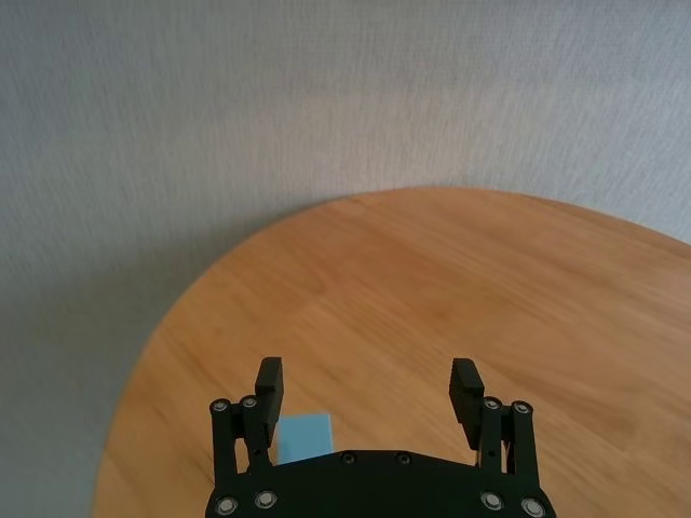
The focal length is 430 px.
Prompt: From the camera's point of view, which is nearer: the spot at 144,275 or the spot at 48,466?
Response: The spot at 144,275

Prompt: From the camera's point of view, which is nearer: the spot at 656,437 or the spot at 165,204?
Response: The spot at 656,437

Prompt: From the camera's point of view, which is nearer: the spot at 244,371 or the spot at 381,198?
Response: The spot at 244,371

